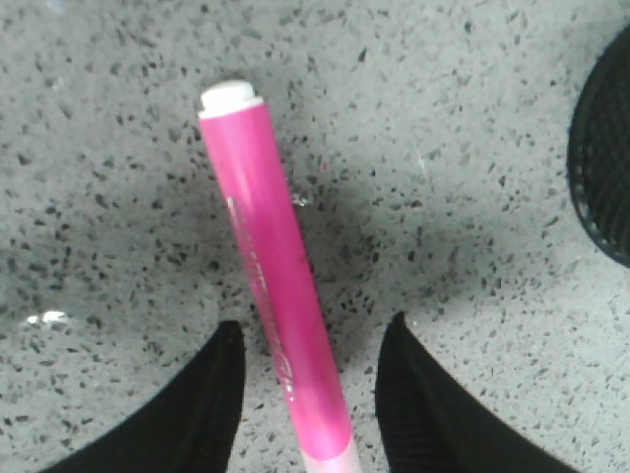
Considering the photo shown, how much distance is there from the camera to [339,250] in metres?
0.136

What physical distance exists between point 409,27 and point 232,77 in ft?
0.153

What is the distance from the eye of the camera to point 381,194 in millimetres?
134

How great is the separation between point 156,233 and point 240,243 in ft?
0.071

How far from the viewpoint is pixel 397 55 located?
126 mm

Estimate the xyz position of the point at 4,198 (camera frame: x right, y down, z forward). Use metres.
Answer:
(-0.071, -0.009, 0.115)

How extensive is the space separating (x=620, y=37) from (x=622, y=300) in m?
0.080

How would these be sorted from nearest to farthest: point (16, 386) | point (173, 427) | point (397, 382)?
point (173, 427)
point (397, 382)
point (16, 386)

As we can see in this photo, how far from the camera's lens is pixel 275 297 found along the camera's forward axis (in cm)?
12.0

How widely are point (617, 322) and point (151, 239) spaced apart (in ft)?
0.476

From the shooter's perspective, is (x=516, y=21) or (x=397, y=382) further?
(x=516, y=21)

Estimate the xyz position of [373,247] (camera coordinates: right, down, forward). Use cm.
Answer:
(1.6, 0.3, 13.8)

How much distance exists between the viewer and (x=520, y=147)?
0.139m

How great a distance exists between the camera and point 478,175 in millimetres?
139

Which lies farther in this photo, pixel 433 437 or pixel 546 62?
pixel 546 62

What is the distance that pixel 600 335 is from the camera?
0.532 ft

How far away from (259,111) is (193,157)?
0.022m

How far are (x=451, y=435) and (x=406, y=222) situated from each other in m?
0.072

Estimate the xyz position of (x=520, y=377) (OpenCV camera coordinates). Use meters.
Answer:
(0.065, 0.044, 0.160)

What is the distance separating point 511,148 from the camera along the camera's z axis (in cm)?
13.9

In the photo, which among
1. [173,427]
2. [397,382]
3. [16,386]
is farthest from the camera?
[16,386]

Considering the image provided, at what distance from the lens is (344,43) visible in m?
0.122

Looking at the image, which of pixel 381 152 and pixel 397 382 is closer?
pixel 397 382
